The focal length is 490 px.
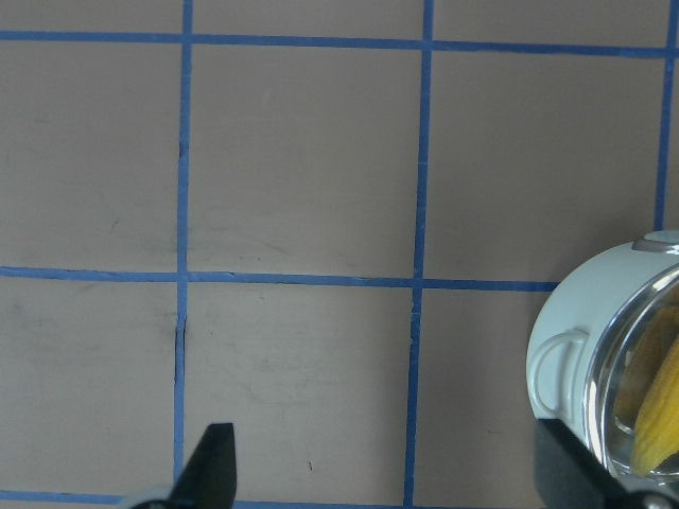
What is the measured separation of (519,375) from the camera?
50.1cm

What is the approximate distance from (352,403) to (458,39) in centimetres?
38.1

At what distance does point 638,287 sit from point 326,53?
0.35m

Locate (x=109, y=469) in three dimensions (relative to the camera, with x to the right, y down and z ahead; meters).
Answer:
(-0.244, 0.225, 0.509)

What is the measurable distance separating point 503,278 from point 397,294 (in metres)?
0.11

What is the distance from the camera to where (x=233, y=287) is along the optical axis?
0.50 m

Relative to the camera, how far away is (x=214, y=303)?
501mm

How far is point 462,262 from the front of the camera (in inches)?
19.54

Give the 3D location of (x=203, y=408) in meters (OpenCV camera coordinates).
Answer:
(-0.145, 0.160, 0.505)

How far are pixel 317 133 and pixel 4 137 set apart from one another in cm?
31.7

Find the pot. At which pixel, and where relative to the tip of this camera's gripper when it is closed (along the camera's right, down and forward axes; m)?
[573,349], offset (0.170, 0.018, 0.228)

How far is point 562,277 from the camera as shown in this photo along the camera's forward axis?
496 mm

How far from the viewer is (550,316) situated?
0.45 meters

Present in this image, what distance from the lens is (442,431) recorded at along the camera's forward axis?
0.50 m

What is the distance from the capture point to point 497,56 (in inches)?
19.14
